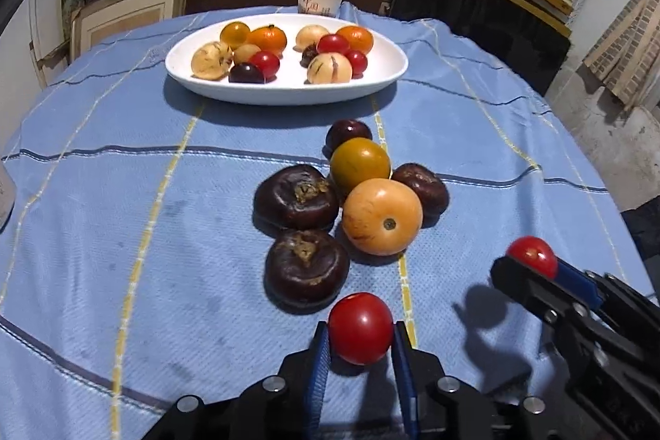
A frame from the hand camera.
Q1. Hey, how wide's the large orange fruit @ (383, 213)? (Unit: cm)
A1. 4.3 centimeters.

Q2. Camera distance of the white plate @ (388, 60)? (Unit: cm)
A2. 26.6 centimeters.

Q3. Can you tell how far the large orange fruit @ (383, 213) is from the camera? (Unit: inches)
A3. 5.6 inches.

